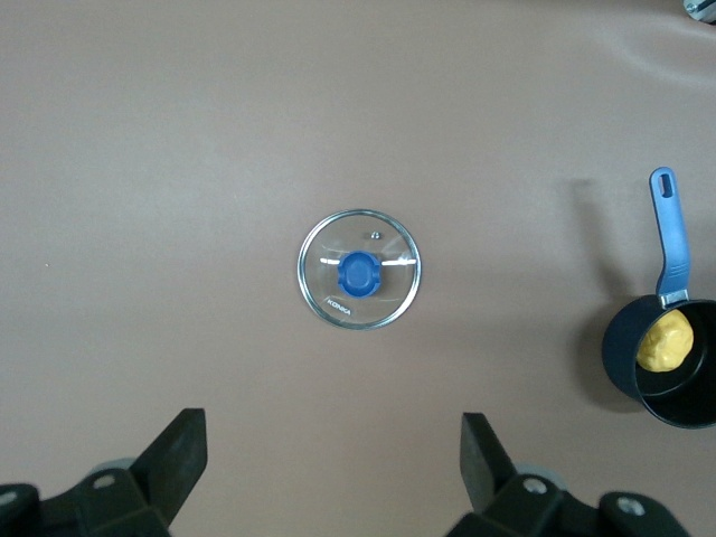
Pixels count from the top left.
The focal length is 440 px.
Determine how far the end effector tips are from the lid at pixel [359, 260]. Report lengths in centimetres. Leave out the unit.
40.3
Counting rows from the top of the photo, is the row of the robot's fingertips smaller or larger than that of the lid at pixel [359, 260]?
larger
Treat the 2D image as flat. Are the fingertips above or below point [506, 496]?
above
